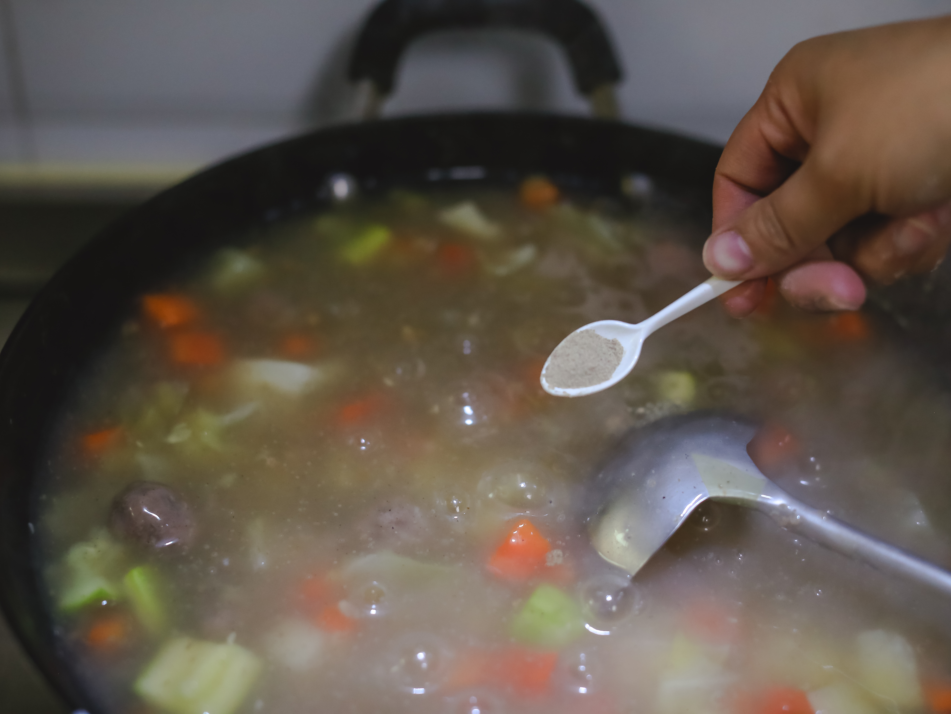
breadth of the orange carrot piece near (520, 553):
0.019 m
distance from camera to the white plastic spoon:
0.360 m
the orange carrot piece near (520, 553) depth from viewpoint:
0.354 m
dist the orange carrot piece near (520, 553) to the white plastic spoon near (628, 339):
0.076 m
